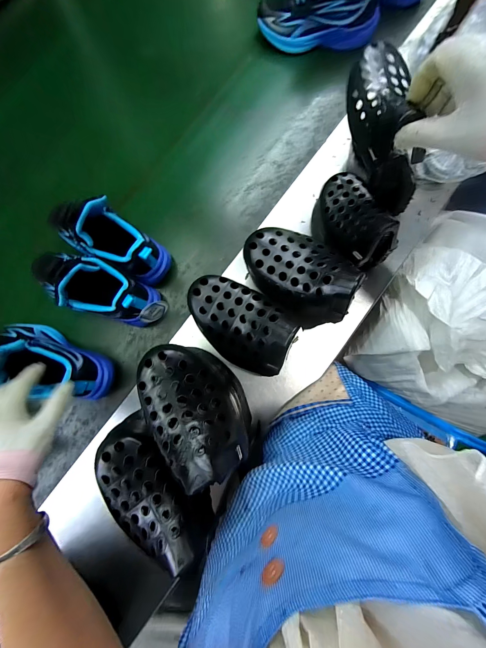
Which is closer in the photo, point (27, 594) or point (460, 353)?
point (27, 594)

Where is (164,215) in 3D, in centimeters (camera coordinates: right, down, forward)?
(-14.6, -20.2, 48.8)

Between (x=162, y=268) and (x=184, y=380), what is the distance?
251 millimetres

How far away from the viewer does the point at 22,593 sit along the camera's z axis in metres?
0.242

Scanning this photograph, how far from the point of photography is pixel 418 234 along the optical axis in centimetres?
45.9

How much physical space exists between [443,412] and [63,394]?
798mm

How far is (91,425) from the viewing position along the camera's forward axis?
45.8 centimetres

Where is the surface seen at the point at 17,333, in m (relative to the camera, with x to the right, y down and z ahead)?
(-0.372, 0.016, 0.432)

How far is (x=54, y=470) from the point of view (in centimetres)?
45.0

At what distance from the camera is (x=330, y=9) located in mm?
476

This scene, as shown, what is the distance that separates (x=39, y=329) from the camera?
1.488 feet

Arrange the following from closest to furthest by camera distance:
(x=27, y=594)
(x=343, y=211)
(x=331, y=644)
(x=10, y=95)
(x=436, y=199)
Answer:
(x=331, y=644) < (x=27, y=594) < (x=343, y=211) < (x=436, y=199) < (x=10, y=95)

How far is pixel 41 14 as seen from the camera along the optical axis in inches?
27.24

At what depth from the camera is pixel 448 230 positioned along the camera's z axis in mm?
555

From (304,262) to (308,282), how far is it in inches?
1.15

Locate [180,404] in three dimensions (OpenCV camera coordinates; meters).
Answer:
(-0.062, 0.080, 0.261)

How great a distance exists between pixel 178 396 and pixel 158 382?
0.024 m

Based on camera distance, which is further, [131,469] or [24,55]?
[24,55]

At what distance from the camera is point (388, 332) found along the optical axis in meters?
0.516

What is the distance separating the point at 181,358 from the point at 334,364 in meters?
0.283

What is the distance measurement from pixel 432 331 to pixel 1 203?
91.5 centimetres

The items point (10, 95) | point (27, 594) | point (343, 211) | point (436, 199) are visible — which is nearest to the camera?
point (27, 594)

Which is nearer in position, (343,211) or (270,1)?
(343,211)
